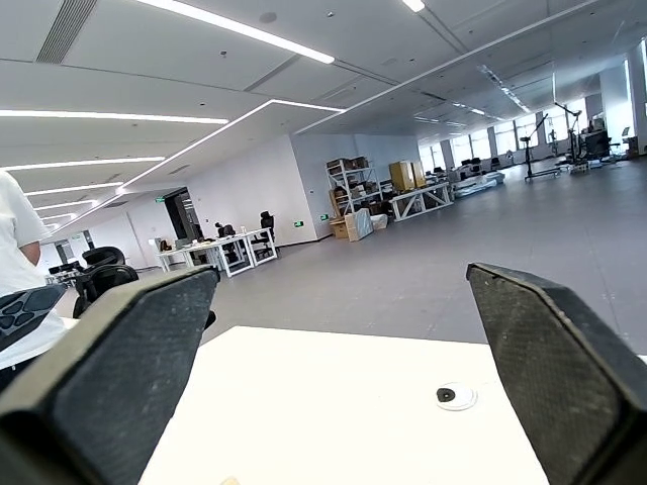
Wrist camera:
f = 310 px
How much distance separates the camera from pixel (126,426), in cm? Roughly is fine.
7
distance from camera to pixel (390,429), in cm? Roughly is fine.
40
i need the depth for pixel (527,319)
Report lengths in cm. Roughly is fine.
7
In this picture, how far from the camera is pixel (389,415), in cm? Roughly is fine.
43
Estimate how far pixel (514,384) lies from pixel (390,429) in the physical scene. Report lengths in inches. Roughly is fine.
15
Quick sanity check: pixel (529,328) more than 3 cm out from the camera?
Yes
